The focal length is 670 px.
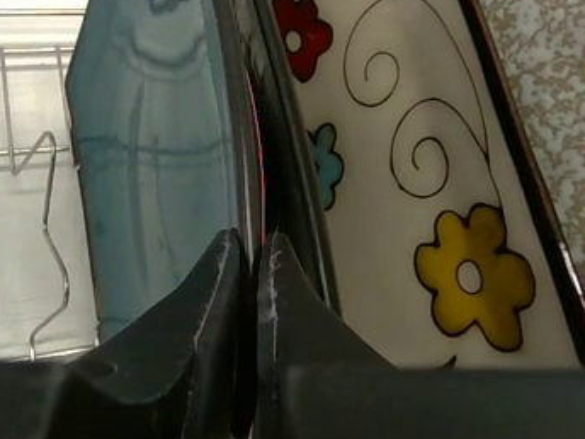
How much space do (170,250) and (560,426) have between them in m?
0.178

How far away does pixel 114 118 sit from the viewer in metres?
0.247

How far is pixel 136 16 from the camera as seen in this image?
0.208m

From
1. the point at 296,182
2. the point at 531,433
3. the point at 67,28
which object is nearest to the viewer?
the point at 531,433

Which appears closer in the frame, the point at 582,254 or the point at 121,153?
the point at 582,254

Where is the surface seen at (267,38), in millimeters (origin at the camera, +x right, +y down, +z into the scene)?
(-7, -55, 199)

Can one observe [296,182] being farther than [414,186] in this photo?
No

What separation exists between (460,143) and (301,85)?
8.5cm

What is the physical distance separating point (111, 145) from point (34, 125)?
147 millimetres

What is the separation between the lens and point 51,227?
367 millimetres

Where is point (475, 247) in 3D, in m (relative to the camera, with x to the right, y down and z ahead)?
(0.061, 0.009, 0.224)

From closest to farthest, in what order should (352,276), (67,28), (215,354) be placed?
1. (215,354)
2. (352,276)
3. (67,28)

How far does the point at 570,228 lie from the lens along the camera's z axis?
0.731 ft

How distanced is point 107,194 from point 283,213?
11.2 cm

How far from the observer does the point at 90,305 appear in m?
0.362

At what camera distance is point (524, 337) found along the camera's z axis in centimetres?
21.0

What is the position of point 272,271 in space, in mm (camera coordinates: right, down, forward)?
(-3, 9, 117)

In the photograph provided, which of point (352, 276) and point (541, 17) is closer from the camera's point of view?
point (541, 17)

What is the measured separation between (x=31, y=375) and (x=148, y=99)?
0.182 m

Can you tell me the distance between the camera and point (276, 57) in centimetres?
19.7

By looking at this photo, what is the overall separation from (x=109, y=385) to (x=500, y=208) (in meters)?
0.170

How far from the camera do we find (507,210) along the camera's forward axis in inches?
8.33

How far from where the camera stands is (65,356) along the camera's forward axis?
35.1 cm
